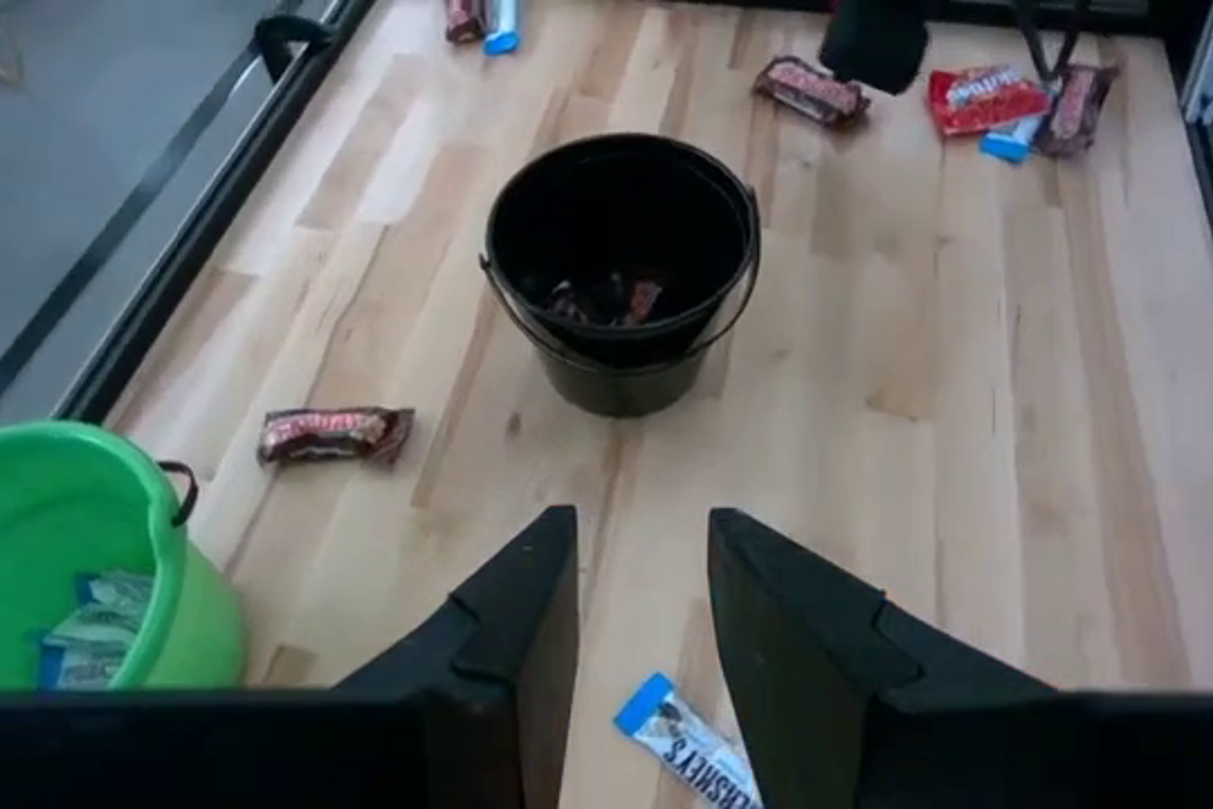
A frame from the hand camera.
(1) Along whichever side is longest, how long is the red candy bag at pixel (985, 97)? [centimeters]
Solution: around 8.9 cm
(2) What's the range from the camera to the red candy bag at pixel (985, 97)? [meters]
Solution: Roughly 0.579 m from the viewpoint.
